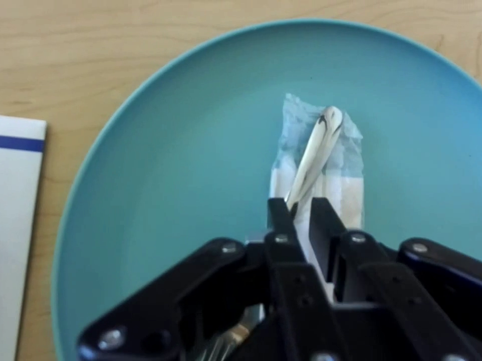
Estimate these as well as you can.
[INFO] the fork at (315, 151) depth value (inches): 8
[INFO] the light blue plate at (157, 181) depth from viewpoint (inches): 7
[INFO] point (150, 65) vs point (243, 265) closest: point (243, 265)
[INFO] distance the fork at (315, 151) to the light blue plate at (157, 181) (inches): 3
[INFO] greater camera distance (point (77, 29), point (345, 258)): point (77, 29)
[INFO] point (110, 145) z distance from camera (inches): 7
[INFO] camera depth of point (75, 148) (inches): 7
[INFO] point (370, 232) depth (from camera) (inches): 8
